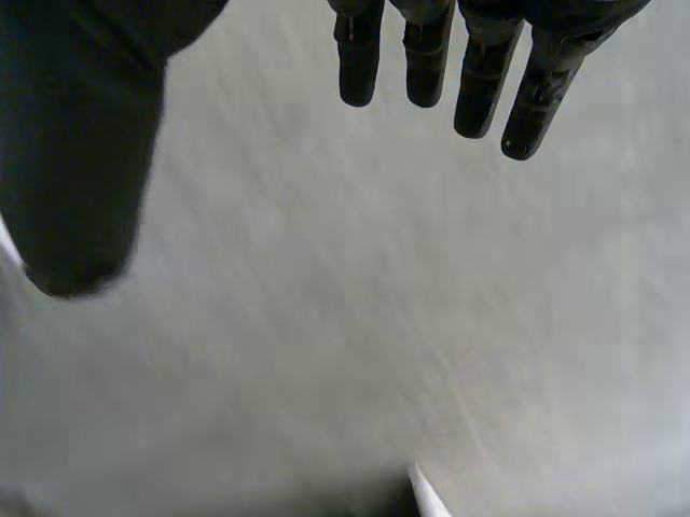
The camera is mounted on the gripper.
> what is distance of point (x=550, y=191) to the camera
Depth: 0.674m.
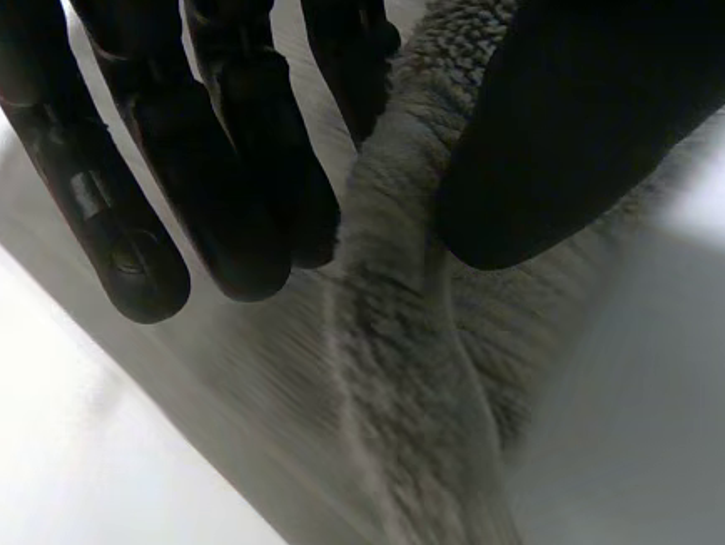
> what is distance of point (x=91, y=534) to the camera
Depth: 0.227m.
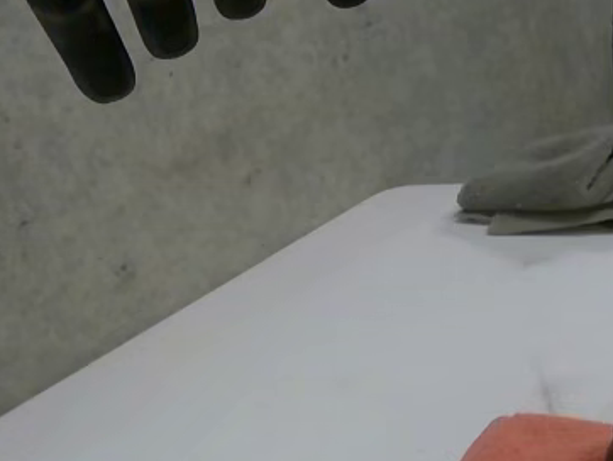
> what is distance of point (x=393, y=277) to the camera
Depth: 0.686m.
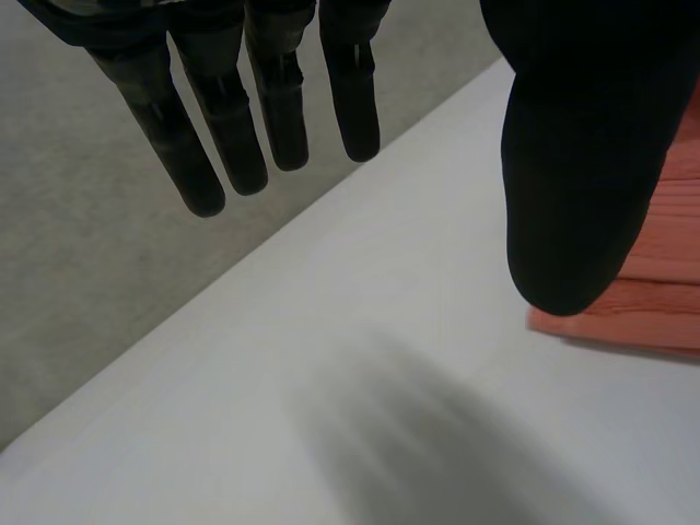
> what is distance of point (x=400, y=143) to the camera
Depth: 0.768m.
